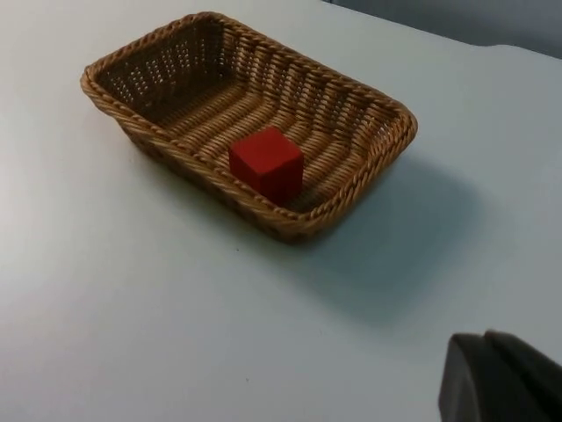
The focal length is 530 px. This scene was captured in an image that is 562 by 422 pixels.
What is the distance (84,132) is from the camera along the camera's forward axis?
0.582 meters

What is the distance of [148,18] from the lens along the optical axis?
0.750 meters

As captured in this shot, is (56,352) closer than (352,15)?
Yes

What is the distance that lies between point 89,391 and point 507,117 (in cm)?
52.9

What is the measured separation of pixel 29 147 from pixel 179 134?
155mm

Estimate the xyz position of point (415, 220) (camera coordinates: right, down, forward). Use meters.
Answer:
(0.130, -0.006, 0.513)

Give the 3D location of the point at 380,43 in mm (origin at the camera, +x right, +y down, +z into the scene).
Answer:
(136, -247, 728)

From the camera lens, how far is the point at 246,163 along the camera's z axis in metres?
0.469

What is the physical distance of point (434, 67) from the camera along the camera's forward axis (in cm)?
69.4

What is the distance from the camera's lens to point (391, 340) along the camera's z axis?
0.424 m

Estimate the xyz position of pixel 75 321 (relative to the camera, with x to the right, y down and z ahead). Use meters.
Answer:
(-0.162, 0.075, 0.427)

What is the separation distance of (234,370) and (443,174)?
30.3cm

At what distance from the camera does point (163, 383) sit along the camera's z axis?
39.4cm

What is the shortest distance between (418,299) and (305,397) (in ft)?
0.431

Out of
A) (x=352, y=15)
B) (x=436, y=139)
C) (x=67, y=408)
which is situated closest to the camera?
(x=67, y=408)

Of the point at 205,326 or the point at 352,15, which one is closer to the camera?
the point at 205,326

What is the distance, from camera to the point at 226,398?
38.8 cm

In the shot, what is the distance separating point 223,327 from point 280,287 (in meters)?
0.060

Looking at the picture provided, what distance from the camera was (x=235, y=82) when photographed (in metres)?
0.639

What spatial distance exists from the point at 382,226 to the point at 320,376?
166mm

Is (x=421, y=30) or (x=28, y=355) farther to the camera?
(x=421, y=30)

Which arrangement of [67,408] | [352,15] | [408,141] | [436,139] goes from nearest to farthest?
[67,408], [408,141], [436,139], [352,15]

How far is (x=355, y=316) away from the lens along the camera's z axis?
43.8 centimetres
